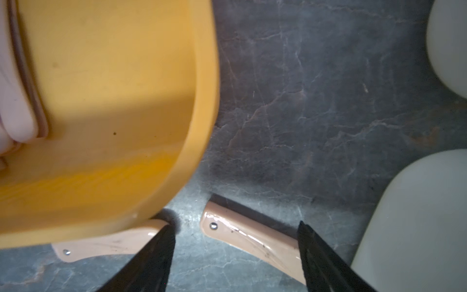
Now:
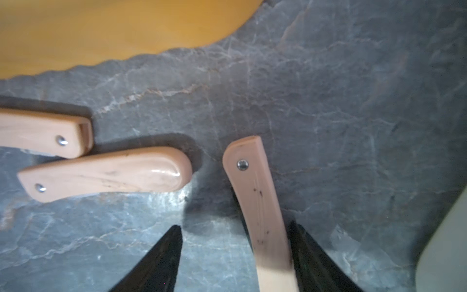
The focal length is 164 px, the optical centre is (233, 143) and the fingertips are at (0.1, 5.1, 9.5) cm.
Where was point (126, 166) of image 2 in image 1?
[127, 236]
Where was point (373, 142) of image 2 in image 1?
[300, 210]
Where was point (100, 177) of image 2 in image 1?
[109, 244]
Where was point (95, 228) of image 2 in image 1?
[105, 279]
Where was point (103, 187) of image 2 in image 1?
[111, 251]
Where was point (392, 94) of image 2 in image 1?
[306, 178]
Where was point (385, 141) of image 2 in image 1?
[307, 209]
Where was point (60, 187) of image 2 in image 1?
[80, 252]
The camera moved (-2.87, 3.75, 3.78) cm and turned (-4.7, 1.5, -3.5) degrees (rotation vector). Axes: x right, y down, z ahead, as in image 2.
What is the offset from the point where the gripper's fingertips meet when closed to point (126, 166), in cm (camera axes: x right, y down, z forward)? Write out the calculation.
Same point in image 1: (127, 236)
Lens distortion: small, but non-square pixels can throw off triangulation
Depth: about 8.4 cm
Right of the camera = (x - centre x) * depth / focal length = (126 - 233) * 8.4 / 164 = -5.5 cm
Down from the camera = (y - centre y) * depth / focal length = (166 - 143) * 8.4 / 164 = 1.2 cm
Offset = (right, down, depth) - fingertips = (-5.5, 1.2, 8.4) - (0.1, 5.1, 9.5) = (-5.6, -3.9, -1.1) cm
Between the fingers? no
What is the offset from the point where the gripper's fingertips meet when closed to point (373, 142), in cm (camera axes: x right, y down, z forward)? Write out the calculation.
Same point in image 1: (300, 210)
Lens distortion: small
Corrected for the turn = (300, 210) rotated by (4.7, -1.5, 3.5) degrees = (289, 198)
Parallax in x = 289 - 373 = -84 px
Pixels from centre = 289 - 233 = 56 px
Depth = (focal length * move right - pixels from centre * move ahead) / parallax = (164 * (-2.87) - 56 * 3.78) / (-84) = (-470.68 - 211.68) / (-84) = -682.36 / (-84) = 8.1 cm
Right of the camera = (x - centre x) * depth / focal length = (373 - 233) * 8.1 / 164 = 6.9 cm
Down from the camera = (y - centre y) * depth / focal length = (142 - 143) * 8.1 / 164 = 0.0 cm
Offset = (right, down, depth) - fingertips = (6.9, 0.0, 8.1) - (0.1, 5.1, 9.5) = (6.8, -5.1, -1.4) cm
Between the fingers? no
